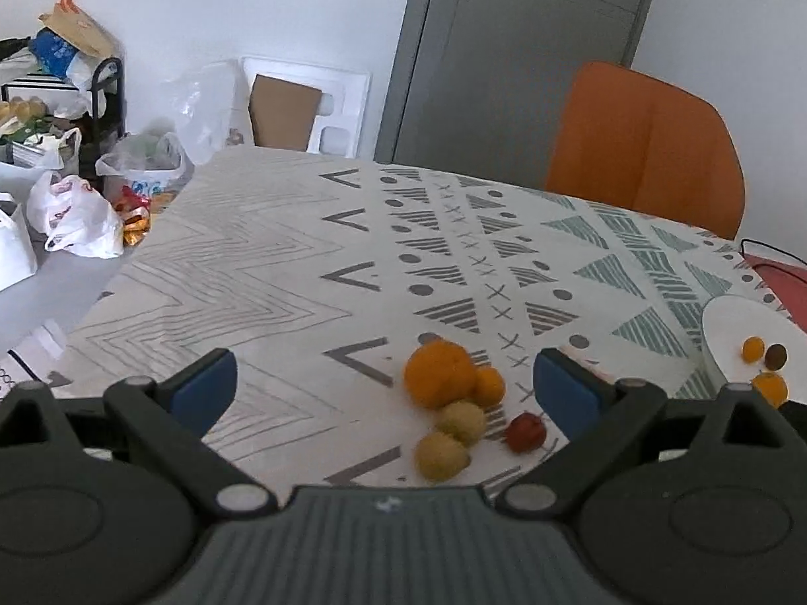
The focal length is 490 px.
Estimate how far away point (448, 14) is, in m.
1.561
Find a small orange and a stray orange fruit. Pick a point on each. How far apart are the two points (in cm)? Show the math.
Small orange: at (489, 391), depth ≈ 28.8 cm
Stray orange fruit: at (438, 373), depth ≈ 27.4 cm
Gap in the image plane ≈ 3.7 cm
Depth gap = 28.8 − 27.4 = 1.4 cm
Distance = √(gap in the image plane² + depth gap²) = √(3.7² + 1.4²) = 4.0 cm
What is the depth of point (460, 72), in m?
1.678
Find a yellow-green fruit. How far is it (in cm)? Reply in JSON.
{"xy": [442, 456], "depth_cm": 23.8}
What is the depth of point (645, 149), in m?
0.850
